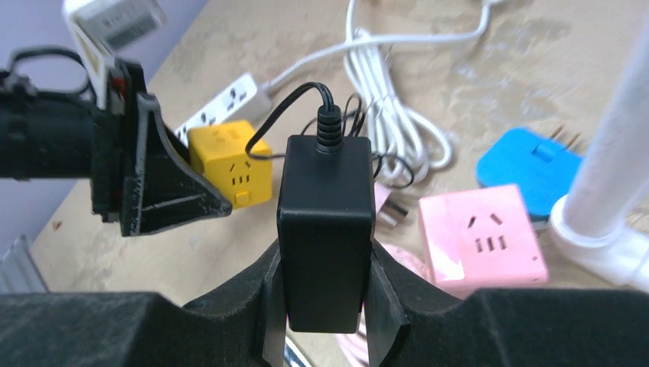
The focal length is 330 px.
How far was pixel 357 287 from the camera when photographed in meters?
0.118

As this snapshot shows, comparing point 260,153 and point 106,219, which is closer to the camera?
point 106,219

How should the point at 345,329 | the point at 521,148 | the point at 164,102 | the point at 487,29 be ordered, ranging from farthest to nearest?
the point at 164,102 → the point at 487,29 → the point at 521,148 → the point at 345,329

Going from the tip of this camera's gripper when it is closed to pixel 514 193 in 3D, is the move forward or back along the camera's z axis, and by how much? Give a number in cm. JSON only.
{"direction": "forward", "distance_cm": 4.6}

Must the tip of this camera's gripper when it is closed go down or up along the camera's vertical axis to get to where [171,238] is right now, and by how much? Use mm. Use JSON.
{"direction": "down", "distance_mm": 34}

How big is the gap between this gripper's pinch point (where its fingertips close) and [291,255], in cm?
4.1

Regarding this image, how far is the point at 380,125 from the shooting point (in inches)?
11.93

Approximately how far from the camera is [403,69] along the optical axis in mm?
346

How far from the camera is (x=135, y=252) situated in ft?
1.368

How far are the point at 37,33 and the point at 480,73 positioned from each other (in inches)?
24.25

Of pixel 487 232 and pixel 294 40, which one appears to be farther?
pixel 294 40

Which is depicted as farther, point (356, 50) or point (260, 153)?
point (356, 50)

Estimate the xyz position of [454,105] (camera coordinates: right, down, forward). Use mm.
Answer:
(113, -76, 303)

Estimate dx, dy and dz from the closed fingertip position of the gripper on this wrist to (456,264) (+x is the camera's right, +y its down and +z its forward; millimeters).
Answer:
(72, 16, 37)

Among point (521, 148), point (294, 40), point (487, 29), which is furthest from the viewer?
point (294, 40)

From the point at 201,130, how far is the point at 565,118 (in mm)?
300

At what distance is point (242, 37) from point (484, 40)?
0.361 meters

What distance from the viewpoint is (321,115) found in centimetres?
11.2

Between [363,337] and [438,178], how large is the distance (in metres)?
0.141

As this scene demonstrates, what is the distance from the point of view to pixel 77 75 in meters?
0.535

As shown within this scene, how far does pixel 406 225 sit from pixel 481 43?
0.192 meters

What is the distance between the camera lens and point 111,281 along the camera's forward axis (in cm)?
41.5

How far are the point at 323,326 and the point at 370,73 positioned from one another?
0.245m

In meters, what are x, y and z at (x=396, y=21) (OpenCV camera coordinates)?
(0.076, -0.193, 0.381)

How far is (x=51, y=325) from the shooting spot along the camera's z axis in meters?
0.031

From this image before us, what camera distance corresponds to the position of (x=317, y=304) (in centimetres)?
12.5

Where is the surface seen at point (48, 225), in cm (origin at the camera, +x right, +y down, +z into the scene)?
(-46.7, 6.3, 54.3)
